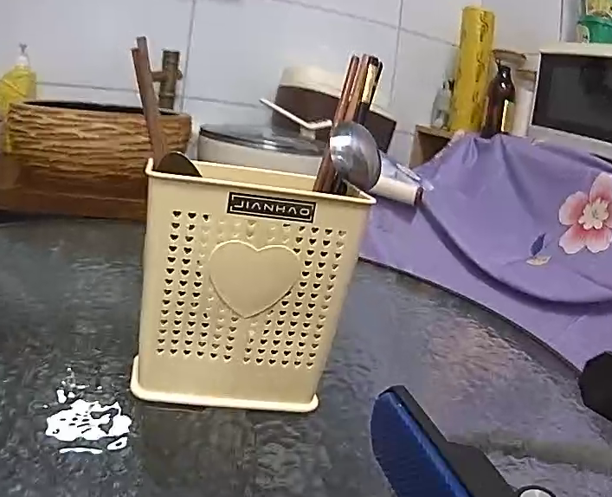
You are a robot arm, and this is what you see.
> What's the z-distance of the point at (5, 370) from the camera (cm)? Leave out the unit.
32.6
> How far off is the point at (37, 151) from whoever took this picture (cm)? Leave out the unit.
87.0
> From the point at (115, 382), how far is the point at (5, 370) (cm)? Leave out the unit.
8.1
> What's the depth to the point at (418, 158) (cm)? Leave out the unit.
155.7
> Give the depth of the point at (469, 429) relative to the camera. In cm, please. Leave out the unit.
38.8
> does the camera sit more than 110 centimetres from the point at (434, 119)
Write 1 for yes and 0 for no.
1
